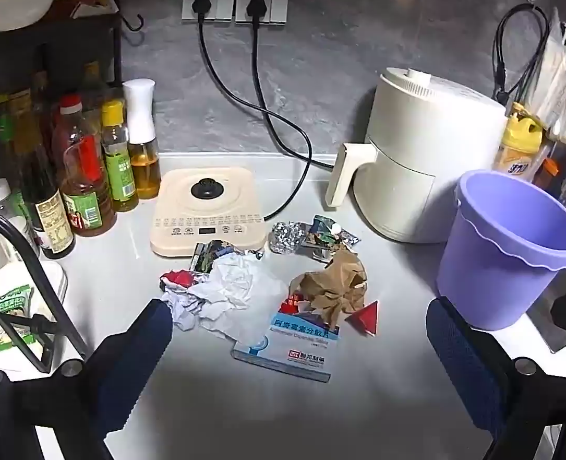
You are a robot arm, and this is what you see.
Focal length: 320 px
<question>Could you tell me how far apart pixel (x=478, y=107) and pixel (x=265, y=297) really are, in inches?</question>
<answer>My estimate is 15.2in.</answer>
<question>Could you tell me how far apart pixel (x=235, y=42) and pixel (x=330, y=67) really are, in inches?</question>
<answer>My estimate is 7.1in.</answer>
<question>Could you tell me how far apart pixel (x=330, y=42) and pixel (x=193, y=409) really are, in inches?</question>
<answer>My estimate is 22.9in.</answer>
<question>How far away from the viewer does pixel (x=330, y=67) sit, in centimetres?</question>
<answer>Pixel (x=330, y=67) sits about 52.8cm away.</answer>
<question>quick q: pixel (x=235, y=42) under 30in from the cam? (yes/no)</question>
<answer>yes</answer>
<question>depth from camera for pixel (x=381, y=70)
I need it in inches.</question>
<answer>Close to 21.3in.</answer>
